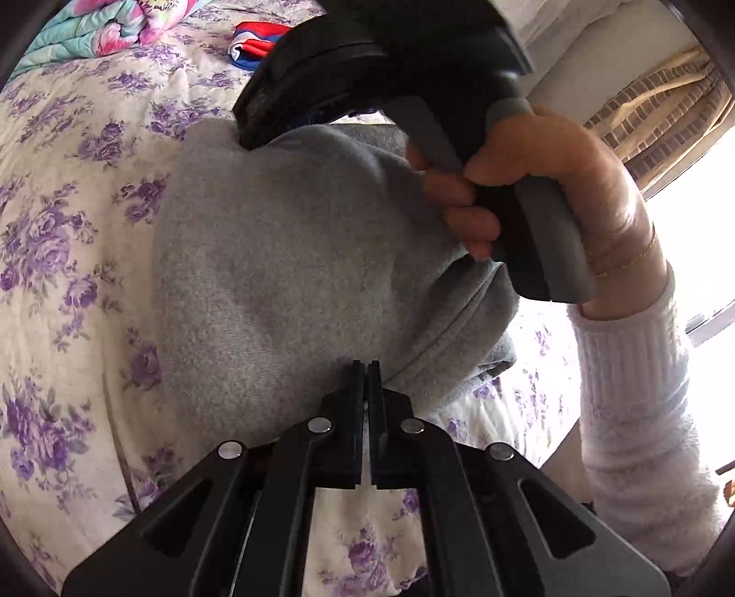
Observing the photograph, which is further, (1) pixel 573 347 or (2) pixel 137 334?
(1) pixel 573 347

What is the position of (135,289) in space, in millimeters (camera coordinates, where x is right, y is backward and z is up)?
(-117, -109, 6)

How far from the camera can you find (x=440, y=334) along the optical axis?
14.7 cm

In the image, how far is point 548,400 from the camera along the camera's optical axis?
258 mm

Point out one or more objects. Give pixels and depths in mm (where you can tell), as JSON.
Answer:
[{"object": "floral bedspread", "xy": [69, 206]}, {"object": "grey sweatpants", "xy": [285, 256], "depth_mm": 129}]

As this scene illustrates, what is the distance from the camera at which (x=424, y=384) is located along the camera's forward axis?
144 millimetres

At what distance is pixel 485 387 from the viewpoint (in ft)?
0.665

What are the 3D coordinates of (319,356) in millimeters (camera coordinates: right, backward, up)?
(-20, -125, -25)

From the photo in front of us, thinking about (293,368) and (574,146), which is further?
(293,368)

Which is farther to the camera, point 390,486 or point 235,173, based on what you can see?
point 235,173

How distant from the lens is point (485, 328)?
154 mm

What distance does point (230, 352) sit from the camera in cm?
10.8

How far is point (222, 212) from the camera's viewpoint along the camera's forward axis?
126mm

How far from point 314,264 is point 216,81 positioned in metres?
0.262

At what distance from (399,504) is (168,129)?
30.3 centimetres

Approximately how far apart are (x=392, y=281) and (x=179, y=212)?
0.395 ft

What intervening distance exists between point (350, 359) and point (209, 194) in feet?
0.376

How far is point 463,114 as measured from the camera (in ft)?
0.263
